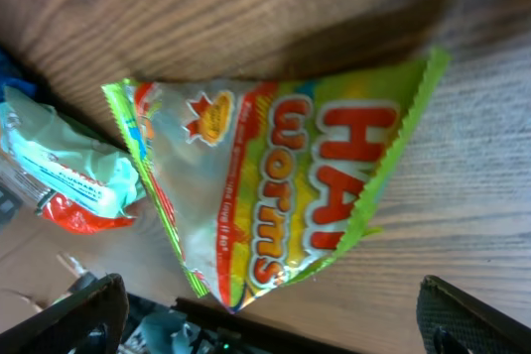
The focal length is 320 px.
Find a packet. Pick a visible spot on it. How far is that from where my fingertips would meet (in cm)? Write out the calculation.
Where the fingertips would meet: at (269, 292), depth ≈ 9.5 cm
Packet: at (265, 156), depth ≈ 11.7 cm
Forward = object depth − fingertip depth = 11.7 − 9.5 = 2.2 cm
Right of the fingertips ≈ -0.1 cm
Down from the fingertips ≈ -4.1 cm
Straight-line distance = √(forward² + right² + down²) = √(2.2² + (-0.1)² + (-4.1)²) = 4.7 cm
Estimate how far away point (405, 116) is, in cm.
9.5
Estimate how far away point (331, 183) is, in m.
0.104
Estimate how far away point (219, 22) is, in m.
0.137
